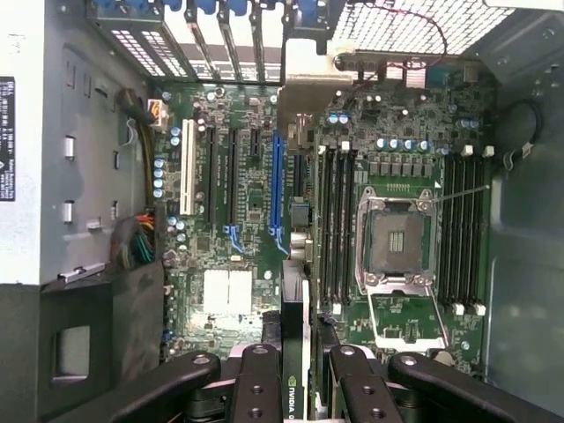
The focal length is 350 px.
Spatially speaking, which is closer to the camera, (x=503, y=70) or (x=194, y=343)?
(x=503, y=70)

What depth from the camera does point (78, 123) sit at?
0.213m

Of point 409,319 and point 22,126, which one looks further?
point 409,319

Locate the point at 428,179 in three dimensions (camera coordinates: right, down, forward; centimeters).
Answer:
(14.1, -3.5, 33.1)

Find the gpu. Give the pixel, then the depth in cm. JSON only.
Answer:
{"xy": [293, 310], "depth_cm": 12.9}

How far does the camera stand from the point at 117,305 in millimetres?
217

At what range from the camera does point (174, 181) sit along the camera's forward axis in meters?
0.324

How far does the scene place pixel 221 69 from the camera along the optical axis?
0.960ft

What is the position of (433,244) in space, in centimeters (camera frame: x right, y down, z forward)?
(14.6, 2.8, 33.2)

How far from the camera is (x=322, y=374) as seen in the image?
0.113 m

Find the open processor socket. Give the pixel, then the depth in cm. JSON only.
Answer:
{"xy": [395, 237], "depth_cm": 33.1}

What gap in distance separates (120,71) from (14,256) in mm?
158

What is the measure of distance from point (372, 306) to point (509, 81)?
0.735ft

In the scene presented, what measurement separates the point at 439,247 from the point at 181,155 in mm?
261

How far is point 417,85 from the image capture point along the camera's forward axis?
0.298 meters

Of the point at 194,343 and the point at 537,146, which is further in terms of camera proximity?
the point at 194,343

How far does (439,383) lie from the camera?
88mm

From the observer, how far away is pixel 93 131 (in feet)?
0.760

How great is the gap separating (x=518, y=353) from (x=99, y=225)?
35.1cm
